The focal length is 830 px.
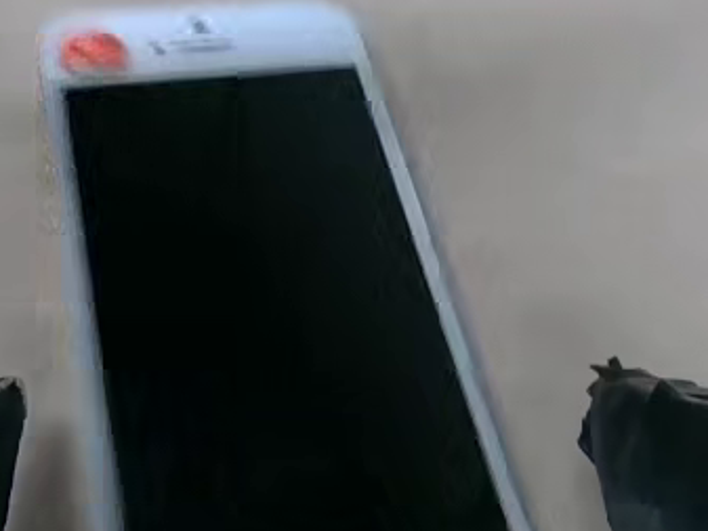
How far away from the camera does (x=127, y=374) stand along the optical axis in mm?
105

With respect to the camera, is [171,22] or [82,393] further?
[171,22]

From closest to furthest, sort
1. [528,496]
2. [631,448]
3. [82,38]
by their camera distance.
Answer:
[631,448] → [528,496] → [82,38]

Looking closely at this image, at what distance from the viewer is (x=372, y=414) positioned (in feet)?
0.363

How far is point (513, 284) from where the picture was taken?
0.131m

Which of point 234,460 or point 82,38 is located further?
point 82,38

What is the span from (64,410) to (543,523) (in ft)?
0.209

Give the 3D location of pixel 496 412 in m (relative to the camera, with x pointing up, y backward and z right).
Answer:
(-0.020, -0.117, 0.019)

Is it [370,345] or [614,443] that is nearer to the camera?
[614,443]

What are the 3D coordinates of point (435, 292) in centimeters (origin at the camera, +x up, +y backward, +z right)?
(-0.4, -12.6, 1.2)

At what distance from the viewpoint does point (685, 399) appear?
0.086m

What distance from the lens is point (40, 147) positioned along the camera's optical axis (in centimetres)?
12.5

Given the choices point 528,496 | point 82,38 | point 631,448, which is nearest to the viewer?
point 631,448

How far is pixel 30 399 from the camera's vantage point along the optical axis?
103 mm

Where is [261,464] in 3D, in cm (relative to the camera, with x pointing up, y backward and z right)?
(-2.5, -10.2, -1.2)

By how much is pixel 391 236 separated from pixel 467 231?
13 mm

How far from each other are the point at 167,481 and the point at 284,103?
69 millimetres

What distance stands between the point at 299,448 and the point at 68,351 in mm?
33

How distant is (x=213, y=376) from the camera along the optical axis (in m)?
0.107

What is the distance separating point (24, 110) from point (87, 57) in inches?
0.59

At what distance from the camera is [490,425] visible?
4.55 inches

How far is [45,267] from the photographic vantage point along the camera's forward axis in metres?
0.114
